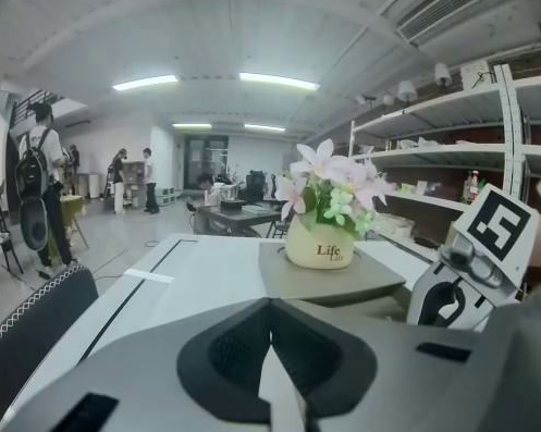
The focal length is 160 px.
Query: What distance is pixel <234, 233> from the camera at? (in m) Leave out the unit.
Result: 1.24
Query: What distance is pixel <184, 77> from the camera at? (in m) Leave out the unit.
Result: 2.20
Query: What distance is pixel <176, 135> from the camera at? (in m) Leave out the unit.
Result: 4.22
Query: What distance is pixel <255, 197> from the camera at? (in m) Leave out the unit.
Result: 4.09
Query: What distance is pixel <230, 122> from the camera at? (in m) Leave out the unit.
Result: 4.22
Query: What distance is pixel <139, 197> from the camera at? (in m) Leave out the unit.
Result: 3.38
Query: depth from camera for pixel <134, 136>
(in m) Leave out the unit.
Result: 3.00
